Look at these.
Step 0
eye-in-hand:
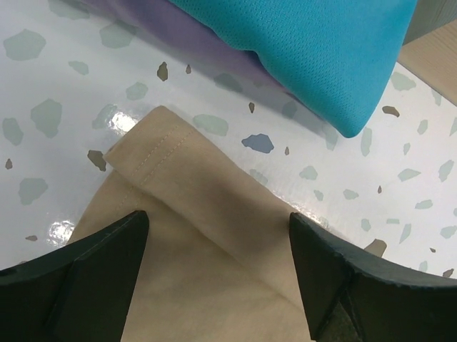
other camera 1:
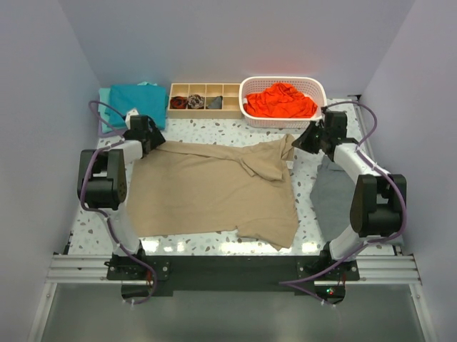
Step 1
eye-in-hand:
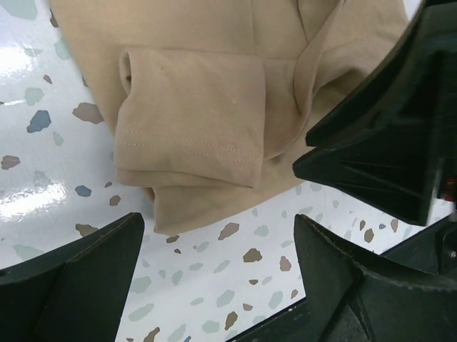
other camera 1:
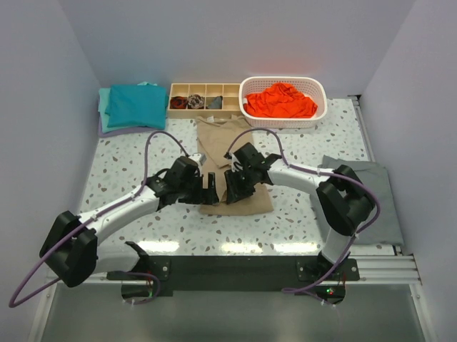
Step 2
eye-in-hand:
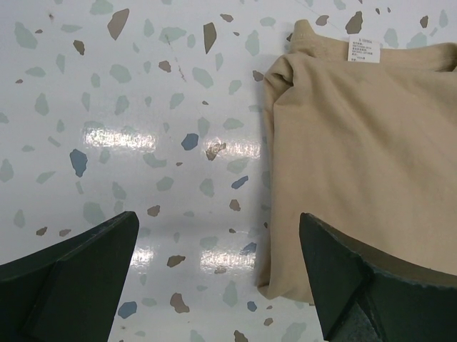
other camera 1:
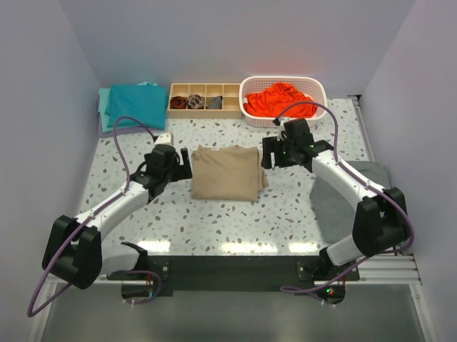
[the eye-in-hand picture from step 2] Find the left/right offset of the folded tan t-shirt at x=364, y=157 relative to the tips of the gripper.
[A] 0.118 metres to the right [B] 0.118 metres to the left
[A] 0.118 metres to the right
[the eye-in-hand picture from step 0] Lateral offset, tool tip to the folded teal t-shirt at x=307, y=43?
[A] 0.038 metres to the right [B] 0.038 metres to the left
[A] 0.038 metres to the right
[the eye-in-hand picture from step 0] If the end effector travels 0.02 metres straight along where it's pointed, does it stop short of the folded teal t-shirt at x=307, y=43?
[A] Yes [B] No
[A] Yes
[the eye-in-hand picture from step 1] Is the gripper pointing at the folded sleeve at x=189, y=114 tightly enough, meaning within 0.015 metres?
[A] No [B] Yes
[A] No
